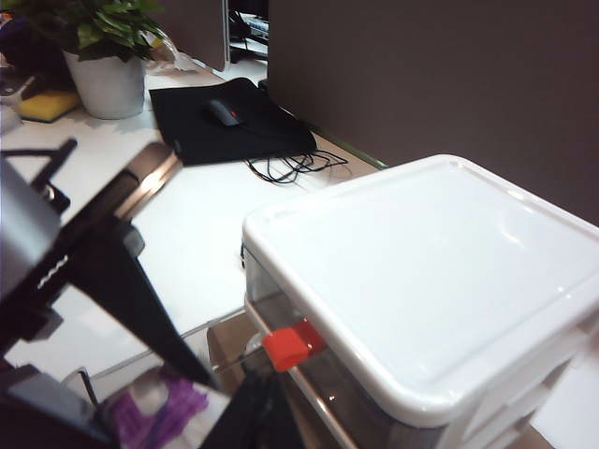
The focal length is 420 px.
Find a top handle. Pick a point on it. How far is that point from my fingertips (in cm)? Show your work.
Where the fingertips would meet: at (265, 388), depth ≈ 9.6 cm
Top handle: at (292, 344), depth ≈ 19.0 cm
Forward = object depth − fingertip depth = 19.0 − 9.6 = 9.4 cm
Right of the fingertips ≈ 0.3 cm
Down from the fingertips ≈ 1.7 cm
Straight-line distance = √(forward² + right² + down²) = √(9.4² + 0.3² + 1.7²) = 9.6 cm
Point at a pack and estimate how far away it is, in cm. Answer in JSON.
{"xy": [160, 407], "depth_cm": 16.1}
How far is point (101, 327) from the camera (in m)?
0.459
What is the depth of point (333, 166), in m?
0.810
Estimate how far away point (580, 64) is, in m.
0.482
